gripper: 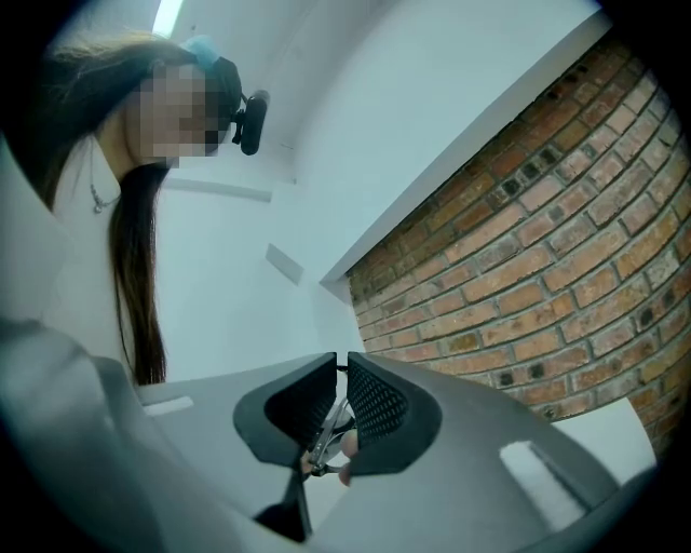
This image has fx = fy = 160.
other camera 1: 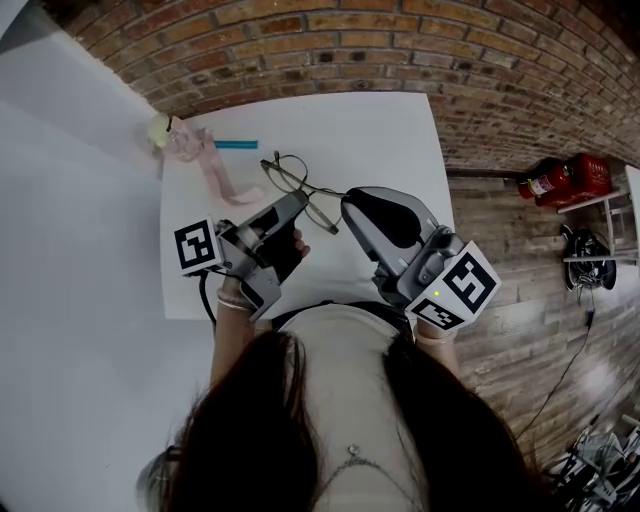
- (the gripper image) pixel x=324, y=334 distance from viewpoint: 27.2 inches
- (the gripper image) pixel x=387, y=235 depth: 25.2 inches
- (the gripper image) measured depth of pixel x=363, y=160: 21.0 inches
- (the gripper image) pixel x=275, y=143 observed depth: 51.0 inches
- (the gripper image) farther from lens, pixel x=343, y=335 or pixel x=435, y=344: pixel x=343, y=335
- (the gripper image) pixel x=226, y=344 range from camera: 20.5 inches
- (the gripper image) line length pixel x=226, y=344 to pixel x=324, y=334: 16.0 inches
